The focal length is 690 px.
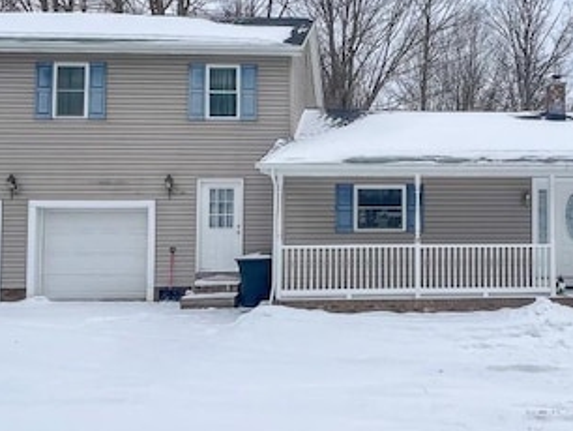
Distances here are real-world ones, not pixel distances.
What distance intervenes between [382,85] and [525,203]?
39.9 ft

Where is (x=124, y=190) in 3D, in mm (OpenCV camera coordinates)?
(-3029, -504, 13725)

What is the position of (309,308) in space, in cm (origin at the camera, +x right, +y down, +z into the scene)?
(41, 150, 1145)

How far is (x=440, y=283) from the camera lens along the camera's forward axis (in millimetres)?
12131

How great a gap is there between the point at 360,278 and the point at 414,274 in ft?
3.28

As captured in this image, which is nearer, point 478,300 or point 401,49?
point 478,300

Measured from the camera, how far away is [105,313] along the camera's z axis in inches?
467

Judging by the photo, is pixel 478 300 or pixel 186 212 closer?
pixel 478 300

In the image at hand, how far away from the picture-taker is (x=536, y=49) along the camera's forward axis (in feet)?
81.5

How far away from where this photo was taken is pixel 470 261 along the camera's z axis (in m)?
12.0

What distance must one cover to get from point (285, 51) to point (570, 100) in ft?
60.6

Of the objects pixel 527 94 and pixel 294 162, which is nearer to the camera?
pixel 294 162

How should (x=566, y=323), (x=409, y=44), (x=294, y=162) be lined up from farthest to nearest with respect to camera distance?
(x=409, y=44), (x=294, y=162), (x=566, y=323)

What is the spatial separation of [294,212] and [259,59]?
121 inches

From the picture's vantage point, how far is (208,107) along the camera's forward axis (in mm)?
13627

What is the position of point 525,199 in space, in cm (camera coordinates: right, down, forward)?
(456, -30, 1275)

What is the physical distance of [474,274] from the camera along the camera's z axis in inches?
486

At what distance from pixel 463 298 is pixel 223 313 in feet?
13.0

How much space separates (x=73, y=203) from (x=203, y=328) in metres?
4.84

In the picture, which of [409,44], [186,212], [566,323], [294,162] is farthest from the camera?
[409,44]

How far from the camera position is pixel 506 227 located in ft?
42.1

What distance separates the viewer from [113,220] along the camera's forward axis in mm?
13912

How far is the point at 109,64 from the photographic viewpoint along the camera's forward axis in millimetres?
13720
